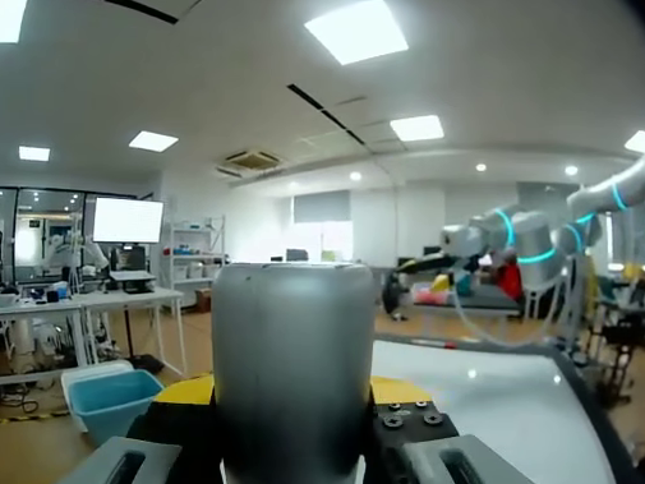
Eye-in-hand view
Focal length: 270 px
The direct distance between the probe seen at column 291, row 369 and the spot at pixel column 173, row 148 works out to 4.31 m.
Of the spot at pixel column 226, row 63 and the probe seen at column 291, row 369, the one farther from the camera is the spot at pixel column 226, row 63.
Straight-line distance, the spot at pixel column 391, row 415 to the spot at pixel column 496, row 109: 3.39 m.
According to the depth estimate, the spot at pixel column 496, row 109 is 2.33 m from the camera.
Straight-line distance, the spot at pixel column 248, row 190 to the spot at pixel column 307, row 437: 6.12 m.
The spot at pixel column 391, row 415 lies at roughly 0.07 m from the camera.
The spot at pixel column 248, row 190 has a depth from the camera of 5.84 m.
